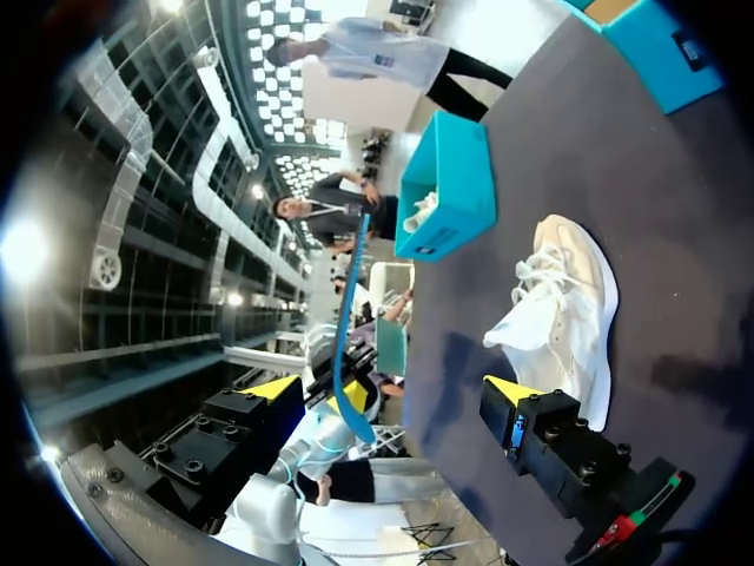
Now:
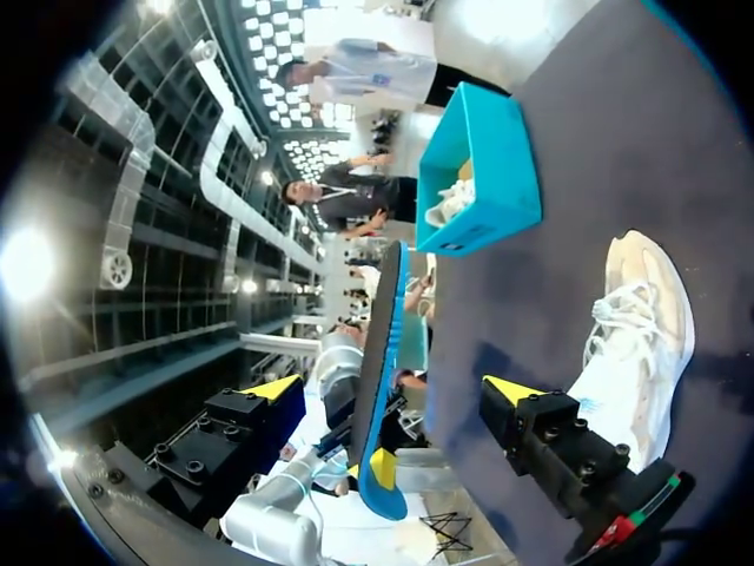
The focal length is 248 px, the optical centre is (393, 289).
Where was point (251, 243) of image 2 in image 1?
[238, 256]
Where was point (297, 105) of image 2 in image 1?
[291, 120]
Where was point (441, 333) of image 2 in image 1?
[417, 332]
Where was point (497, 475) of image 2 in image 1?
[468, 455]
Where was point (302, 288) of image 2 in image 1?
[286, 304]
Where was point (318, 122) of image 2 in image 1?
[311, 138]
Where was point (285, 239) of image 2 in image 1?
[272, 254]
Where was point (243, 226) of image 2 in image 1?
[231, 239]
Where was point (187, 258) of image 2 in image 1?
[175, 267]
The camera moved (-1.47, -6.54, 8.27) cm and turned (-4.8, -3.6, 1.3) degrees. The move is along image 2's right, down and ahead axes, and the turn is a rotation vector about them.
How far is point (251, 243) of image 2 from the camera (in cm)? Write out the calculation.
Same point in image 1: (238, 256)
Lens distortion: too large to triangulate
Depth ~ 591.1 cm
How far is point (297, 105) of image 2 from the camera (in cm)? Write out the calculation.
Same point in image 1: (291, 120)
Lens distortion: too large to triangulate
Depth ~ 455.3 cm
